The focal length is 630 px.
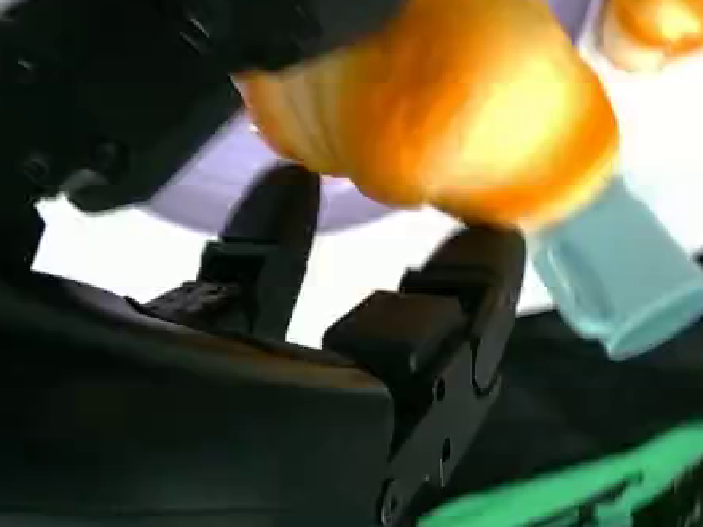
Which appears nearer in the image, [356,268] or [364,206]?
[364,206]

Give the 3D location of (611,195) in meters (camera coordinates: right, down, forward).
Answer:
(0.170, -0.045, 0.395)

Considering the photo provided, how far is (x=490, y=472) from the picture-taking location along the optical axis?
759 mm

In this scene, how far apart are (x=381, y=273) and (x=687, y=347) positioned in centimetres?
72.0

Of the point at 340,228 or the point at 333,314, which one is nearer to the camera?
the point at 340,228

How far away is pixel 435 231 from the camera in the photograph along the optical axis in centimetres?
38.2

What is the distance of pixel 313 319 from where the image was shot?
40.2 centimetres

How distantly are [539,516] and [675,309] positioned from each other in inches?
23.77

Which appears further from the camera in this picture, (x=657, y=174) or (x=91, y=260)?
(x=657, y=174)

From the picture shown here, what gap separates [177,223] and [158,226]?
0.044 m

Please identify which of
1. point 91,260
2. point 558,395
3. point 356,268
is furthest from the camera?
point 558,395

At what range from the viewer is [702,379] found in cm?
87.8

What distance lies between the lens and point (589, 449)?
79.7 centimetres

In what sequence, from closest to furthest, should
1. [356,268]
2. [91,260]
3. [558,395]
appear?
1. [91,260]
2. [356,268]
3. [558,395]

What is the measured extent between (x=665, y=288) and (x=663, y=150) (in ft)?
0.344

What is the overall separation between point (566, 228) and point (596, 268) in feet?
0.112

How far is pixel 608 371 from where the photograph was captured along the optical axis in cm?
86.5

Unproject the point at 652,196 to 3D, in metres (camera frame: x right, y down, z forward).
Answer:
(0.226, -0.050, 0.449)

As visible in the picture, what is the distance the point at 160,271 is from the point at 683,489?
172.38 inches

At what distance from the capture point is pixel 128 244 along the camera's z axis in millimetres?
287

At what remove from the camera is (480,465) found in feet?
2.496

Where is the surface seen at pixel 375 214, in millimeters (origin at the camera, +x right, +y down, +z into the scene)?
(12, -23, 295)

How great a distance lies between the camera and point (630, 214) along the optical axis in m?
0.388
